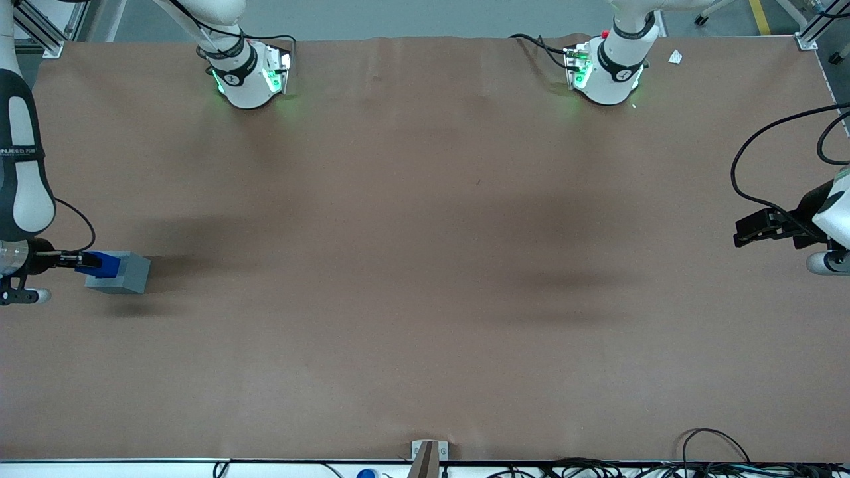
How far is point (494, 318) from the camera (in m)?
1.063
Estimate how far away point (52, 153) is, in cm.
125.1
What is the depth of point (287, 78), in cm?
133.5
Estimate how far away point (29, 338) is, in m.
1.065
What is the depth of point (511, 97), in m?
1.295
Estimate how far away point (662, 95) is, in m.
1.287
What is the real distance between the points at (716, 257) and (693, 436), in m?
0.440
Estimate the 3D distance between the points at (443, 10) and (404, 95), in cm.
149.9
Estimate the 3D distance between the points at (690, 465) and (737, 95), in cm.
102.6
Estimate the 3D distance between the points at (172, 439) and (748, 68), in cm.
185.3
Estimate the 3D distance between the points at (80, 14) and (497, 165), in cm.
267.3
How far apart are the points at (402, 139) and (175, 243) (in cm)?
66.9
